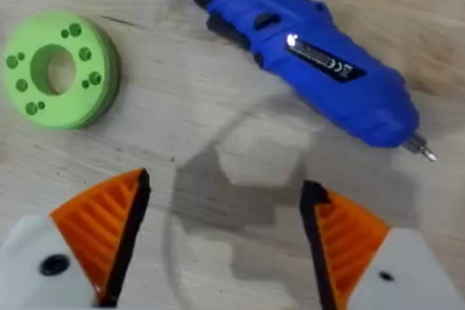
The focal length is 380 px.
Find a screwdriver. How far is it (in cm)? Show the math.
Location: (278, 24)
Edges: (293, 86), (337, 29)
Apparent size = √((337 − 293)² + (86 − 29)²) = 72 px
Real size ≈ 4.4 cm
Distance from the camera = focal length × real size / apparent size = 380 × 4.4 / 72 = 23.2 cm
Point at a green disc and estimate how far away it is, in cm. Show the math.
Location: (55, 32)
Edges: (3, 70), (119, 70)
Apparent size = 119 − 3 = 116 px
Real size ≈ 9.0 cm
Distance from the camera = focal length × real size / apparent size = 380 × 9.0 / 116 = 29.5 cm
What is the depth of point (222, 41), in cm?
28.5
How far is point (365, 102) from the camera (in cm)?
23.0
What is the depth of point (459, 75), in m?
0.261
